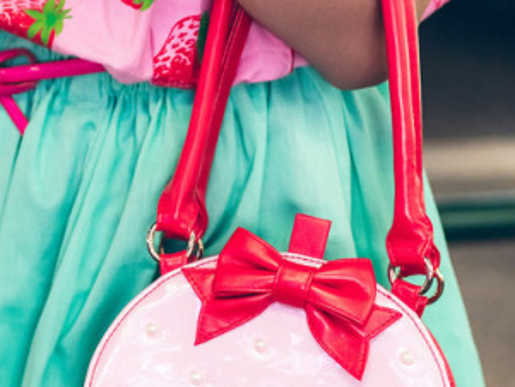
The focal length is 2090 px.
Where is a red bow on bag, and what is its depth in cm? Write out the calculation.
Pixel: (291, 286)
Endpoints: (185, 271), (397, 319)
Size in pixels = sqrt((397 - 185)^2 + (319 - 271)^2) = 217 px
Real size ≈ 12.5 cm
Depth = focal length * real size / size in pixels = 2090 * 12.5 / 217 = 120.4 cm
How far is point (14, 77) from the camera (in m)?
1.300
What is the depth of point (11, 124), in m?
1.315
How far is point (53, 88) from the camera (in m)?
1.307
